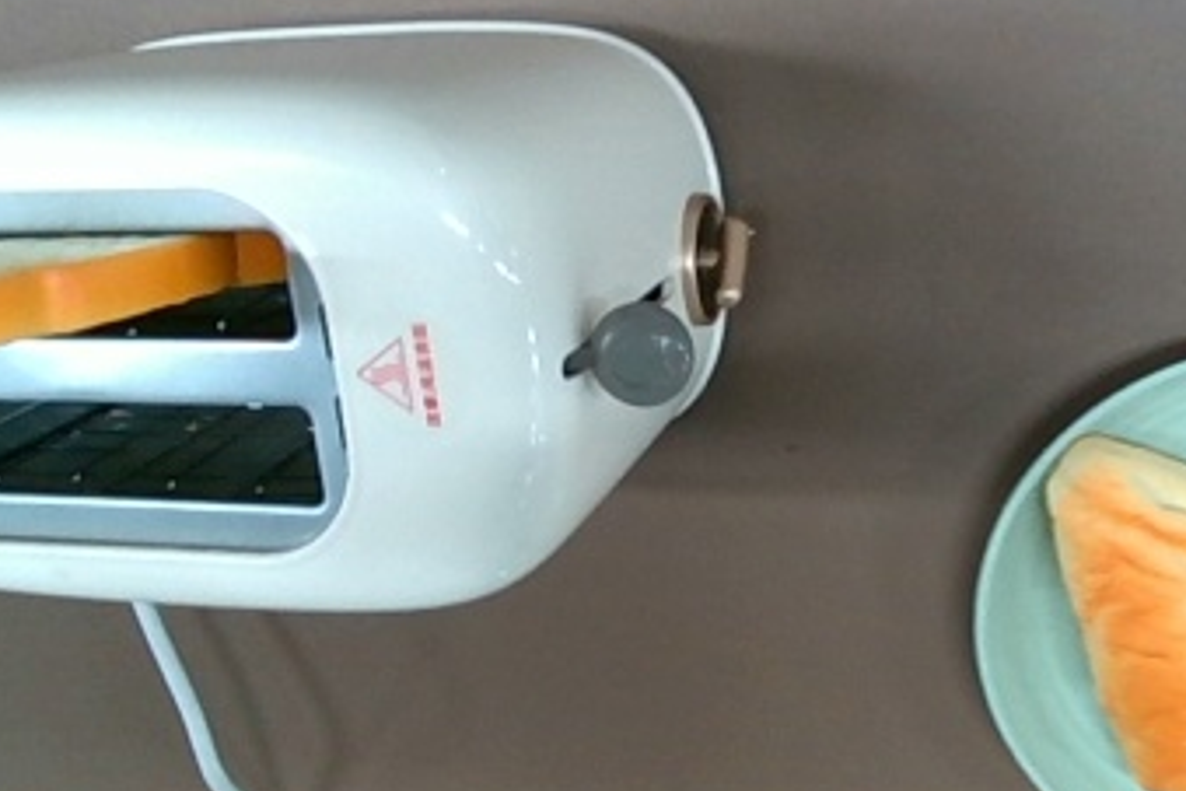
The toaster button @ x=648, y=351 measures 2.5 cm across.
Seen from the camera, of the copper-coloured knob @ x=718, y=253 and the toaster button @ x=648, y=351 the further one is the copper-coloured knob.
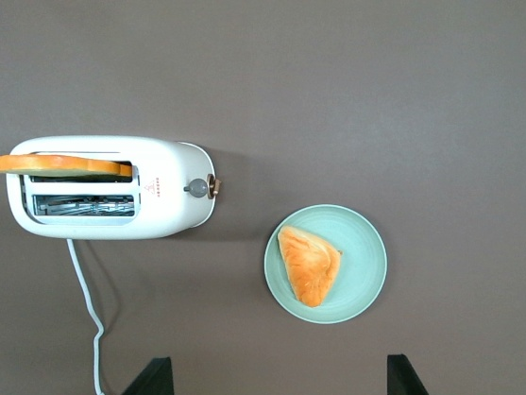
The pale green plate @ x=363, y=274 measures 20.3 cm across.
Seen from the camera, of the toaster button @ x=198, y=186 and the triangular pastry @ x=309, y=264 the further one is the triangular pastry.
